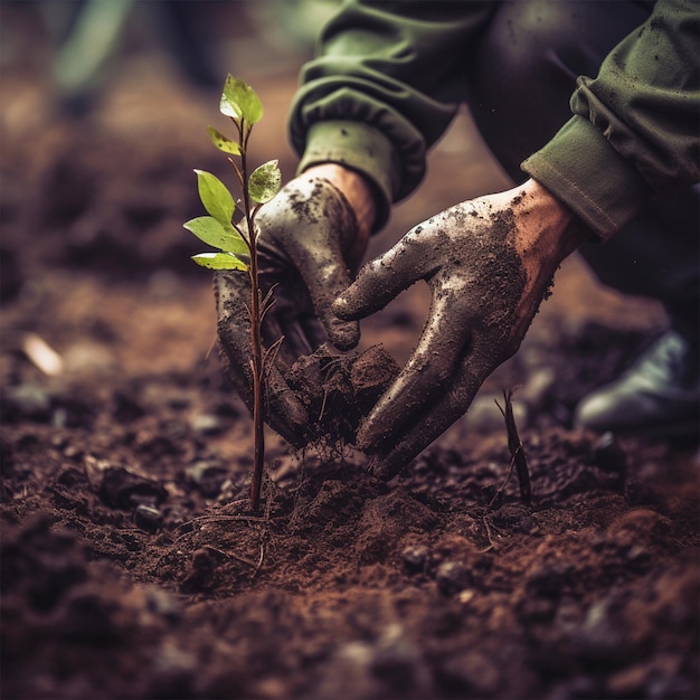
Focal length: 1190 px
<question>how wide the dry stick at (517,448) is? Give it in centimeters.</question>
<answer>The real width of the dry stick at (517,448) is roughly 0.8 cm.</answer>
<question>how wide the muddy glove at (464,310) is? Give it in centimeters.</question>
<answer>The real width of the muddy glove at (464,310) is roughly 10.0 cm.</answer>
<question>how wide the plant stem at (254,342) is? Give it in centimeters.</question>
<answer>The real width of the plant stem at (254,342) is roughly 0.6 cm.</answer>
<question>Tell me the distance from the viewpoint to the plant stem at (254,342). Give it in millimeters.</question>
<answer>In camera coordinates, the plant stem at (254,342) has a depth of 705 mm.</answer>
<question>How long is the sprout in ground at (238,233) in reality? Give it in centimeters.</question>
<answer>The maximum extent of the sprout in ground at (238,233) is roughly 25.2 cm.</answer>
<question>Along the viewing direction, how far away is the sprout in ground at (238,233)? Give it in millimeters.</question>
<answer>The sprout in ground at (238,233) lies at roughly 695 mm from the camera.</answer>
